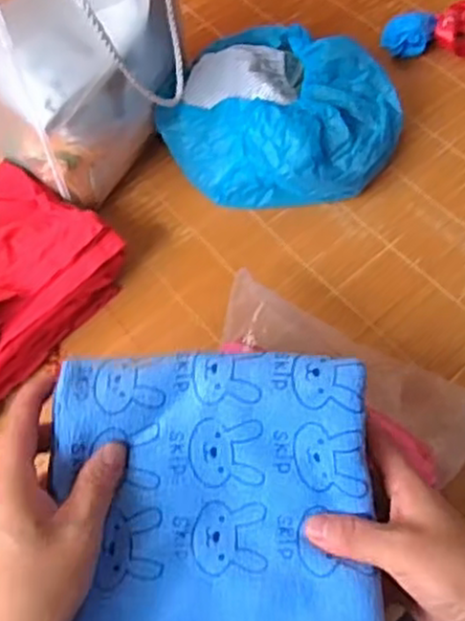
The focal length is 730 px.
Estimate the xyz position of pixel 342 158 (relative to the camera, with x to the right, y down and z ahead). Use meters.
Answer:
(0.098, -0.137, 0.640)

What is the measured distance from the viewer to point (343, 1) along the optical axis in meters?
0.806

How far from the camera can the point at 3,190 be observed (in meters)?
0.642

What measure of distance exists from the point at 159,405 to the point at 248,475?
0.212ft

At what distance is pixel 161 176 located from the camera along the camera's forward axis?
70.0cm

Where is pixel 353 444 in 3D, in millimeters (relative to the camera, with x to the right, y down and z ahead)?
(68, 73, 413)

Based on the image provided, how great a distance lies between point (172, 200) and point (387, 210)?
0.658 ft

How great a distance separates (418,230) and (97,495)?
1.216 feet

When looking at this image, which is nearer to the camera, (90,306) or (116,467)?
(116,467)

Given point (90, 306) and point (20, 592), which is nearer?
point (20, 592)

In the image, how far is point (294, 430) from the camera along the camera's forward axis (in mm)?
422

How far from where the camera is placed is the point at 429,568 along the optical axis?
384 millimetres

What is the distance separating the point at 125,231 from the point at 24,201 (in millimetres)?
94

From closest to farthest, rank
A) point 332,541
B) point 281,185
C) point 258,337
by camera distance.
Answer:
point 332,541 → point 258,337 → point 281,185

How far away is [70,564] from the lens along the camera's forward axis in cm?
38.3

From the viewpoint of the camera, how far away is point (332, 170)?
0.635 meters

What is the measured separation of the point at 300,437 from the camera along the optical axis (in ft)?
1.385

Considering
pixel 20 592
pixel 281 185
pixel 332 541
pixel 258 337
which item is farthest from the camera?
pixel 281 185

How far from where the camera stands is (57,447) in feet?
1.388

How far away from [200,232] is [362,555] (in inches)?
13.56

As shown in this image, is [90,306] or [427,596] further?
[90,306]

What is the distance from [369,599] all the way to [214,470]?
0.107 meters

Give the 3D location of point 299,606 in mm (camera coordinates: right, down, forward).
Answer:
(37, 154, 406)
